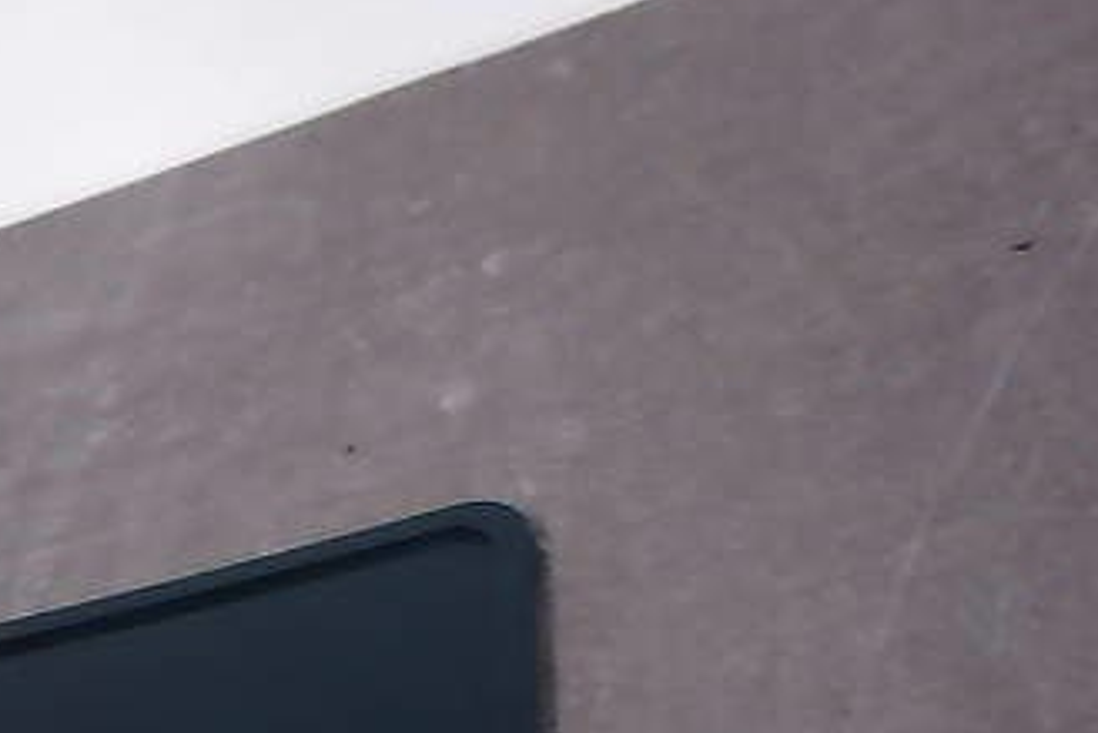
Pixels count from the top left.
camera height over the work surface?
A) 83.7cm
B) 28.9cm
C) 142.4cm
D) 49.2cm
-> B
